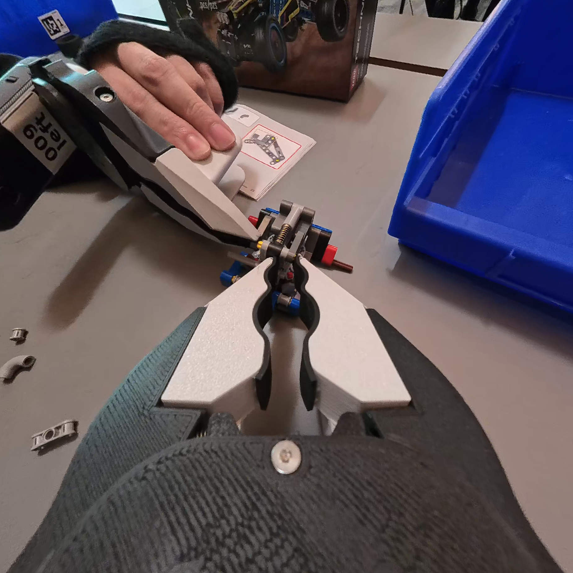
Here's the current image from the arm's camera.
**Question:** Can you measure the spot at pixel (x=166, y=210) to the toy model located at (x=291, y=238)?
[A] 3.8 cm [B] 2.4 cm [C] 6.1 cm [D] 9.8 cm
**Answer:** D

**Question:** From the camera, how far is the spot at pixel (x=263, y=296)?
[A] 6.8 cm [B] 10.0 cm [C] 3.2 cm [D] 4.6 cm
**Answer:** B

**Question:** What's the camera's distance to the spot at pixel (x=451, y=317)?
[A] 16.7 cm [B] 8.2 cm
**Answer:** A

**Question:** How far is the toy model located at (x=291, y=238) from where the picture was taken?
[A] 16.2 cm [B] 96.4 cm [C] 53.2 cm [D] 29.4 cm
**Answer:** A

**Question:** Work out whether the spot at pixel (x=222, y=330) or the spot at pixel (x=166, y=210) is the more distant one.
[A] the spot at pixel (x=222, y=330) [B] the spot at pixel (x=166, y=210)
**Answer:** B

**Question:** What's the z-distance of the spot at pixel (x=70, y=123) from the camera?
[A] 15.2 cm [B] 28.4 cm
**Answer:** A

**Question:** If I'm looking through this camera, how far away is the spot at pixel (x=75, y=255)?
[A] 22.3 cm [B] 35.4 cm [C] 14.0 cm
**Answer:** A

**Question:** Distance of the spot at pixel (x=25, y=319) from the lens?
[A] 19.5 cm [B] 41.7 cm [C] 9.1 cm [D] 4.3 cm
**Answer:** A

